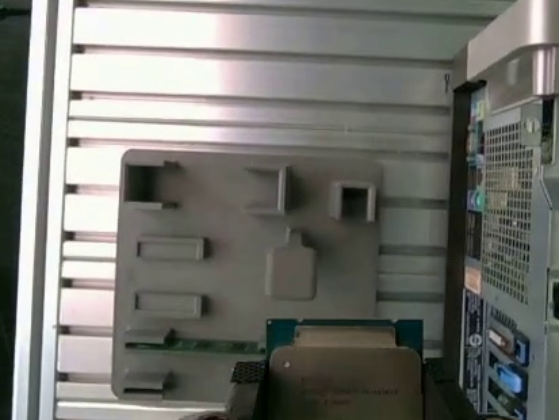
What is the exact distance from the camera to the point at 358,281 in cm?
45.3

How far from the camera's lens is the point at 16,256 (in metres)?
1.338

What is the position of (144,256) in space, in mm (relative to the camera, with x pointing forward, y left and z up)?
(450, 110, -38)

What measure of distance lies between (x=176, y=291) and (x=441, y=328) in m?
0.226

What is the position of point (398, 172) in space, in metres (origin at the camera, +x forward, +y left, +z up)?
(0.453, -0.102, 0.032)

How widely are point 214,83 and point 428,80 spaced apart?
18.3cm

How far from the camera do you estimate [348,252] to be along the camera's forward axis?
1.482 ft

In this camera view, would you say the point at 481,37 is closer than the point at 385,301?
Yes

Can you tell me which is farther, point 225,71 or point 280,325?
point 225,71

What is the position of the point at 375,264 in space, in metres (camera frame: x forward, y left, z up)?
(0.452, -0.081, -0.046)

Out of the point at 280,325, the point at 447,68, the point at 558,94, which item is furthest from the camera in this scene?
the point at 447,68

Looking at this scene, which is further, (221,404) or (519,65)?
(221,404)

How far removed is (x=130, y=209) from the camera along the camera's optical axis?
0.458 m

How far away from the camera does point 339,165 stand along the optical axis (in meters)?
0.449

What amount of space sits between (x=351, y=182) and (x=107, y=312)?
23.5cm

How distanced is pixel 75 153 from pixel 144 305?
5.57 inches

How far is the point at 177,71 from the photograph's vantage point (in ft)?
1.499

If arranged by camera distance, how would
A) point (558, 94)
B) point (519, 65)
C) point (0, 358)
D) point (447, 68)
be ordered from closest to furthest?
point (558, 94) < point (519, 65) < point (447, 68) < point (0, 358)

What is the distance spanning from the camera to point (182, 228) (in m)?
0.456

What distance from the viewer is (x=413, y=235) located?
45.5 centimetres

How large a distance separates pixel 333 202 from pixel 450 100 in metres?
0.138

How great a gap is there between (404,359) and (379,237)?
1.011ft

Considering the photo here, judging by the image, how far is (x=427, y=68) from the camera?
0.447 meters
